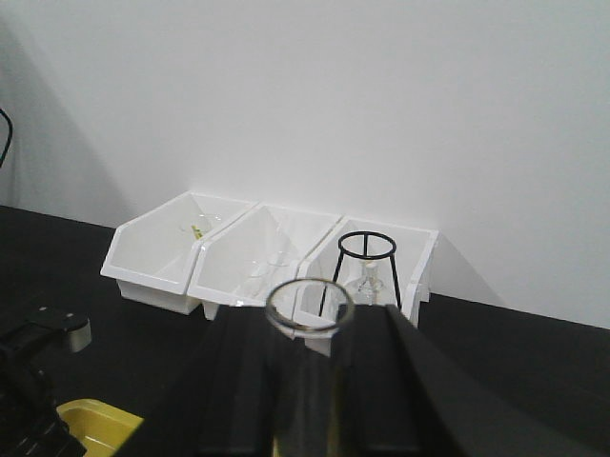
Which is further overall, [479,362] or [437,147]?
[437,147]

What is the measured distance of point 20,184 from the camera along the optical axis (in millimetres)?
1105

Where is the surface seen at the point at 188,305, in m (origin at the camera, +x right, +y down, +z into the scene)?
(-0.177, 0.138, 0.716)

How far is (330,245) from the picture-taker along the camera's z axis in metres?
0.70

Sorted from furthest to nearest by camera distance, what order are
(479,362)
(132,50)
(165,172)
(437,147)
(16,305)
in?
1. (165,172)
2. (132,50)
3. (16,305)
4. (437,147)
5. (479,362)

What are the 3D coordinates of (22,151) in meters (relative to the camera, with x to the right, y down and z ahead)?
(-0.630, -0.139, 1.061)

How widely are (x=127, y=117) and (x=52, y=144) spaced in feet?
0.74

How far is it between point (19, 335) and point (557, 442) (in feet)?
1.16

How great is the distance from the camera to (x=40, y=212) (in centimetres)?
111.4

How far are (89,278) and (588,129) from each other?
0.81 meters

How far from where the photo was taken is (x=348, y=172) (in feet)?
2.52

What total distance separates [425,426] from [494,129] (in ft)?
2.13

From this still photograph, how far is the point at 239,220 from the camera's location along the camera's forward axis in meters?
0.78

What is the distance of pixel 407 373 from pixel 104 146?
98.2cm

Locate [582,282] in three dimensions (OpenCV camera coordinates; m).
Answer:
(0.397, 0.098, 0.681)

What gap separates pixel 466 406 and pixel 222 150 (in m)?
0.81

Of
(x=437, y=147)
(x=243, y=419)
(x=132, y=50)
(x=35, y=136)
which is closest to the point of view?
(x=243, y=419)

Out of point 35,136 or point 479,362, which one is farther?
point 35,136

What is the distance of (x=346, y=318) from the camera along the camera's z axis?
0.10m

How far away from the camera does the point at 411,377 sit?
8.8 centimetres

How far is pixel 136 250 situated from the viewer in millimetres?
784

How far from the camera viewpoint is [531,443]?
0.214 feet

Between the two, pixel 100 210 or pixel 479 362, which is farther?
pixel 100 210
